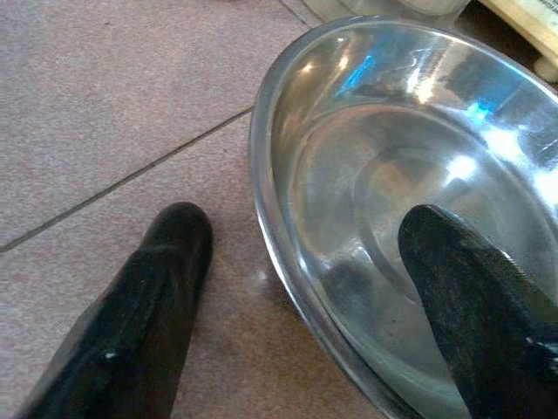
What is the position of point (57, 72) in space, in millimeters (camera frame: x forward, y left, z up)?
(123, 78, 48)

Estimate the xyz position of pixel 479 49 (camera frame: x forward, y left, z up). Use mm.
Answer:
(148, -86, 68)

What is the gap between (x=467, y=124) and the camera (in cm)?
15.8

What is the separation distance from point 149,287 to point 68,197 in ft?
0.194

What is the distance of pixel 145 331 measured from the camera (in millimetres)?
59

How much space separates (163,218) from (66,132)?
55 mm

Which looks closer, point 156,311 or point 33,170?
point 156,311

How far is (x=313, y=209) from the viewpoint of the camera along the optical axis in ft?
0.400

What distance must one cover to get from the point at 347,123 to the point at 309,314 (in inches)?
3.64

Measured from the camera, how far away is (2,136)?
0.107m

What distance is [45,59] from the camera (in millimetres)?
124

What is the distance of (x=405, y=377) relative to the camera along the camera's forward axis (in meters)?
0.099

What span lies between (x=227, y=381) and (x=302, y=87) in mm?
98

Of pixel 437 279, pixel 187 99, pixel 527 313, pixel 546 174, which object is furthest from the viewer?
pixel 546 174

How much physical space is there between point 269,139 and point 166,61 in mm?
70

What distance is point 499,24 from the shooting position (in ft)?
0.688

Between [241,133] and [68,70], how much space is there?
6.5cm

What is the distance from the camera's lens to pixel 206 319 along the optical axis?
0.099 m

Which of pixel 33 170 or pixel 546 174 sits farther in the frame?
pixel 546 174

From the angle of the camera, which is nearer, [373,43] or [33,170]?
[33,170]

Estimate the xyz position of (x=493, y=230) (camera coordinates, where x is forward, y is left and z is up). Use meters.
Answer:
(0.148, -0.091, -0.009)

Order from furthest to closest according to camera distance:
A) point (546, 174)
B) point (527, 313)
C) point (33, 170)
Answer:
point (546, 174)
point (33, 170)
point (527, 313)

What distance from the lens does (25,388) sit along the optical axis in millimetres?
81
